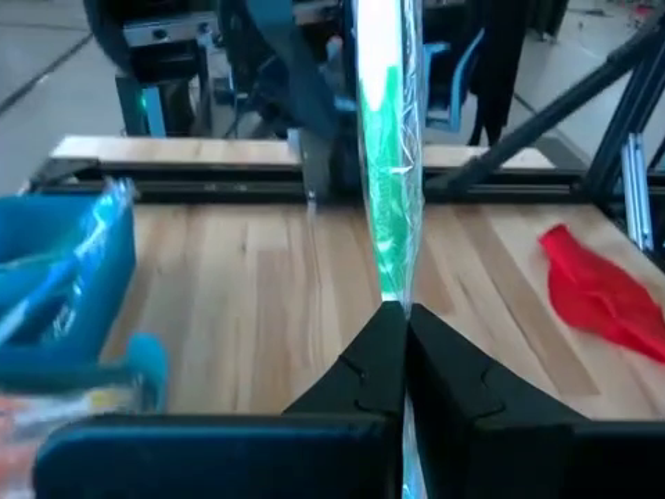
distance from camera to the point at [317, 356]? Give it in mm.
About 394 mm from the camera.
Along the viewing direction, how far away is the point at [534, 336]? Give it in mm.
The point at [534, 336] sits about 424 mm away.
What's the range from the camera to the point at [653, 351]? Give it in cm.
40.4 cm from the camera.
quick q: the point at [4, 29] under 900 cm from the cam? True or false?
True
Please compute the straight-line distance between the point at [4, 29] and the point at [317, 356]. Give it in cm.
Just about 481.4 cm.
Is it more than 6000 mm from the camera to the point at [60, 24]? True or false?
False
